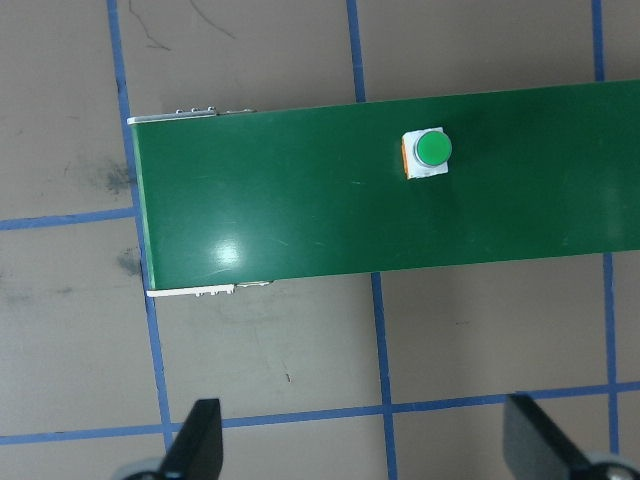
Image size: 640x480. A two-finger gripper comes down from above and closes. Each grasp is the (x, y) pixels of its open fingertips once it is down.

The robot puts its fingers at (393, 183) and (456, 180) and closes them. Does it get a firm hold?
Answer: No

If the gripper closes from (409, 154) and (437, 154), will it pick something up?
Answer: No

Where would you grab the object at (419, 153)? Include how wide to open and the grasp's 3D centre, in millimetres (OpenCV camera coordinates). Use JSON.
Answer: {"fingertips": [[392, 156], [455, 152]], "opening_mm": 55, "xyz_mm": [84, -71, 397]}

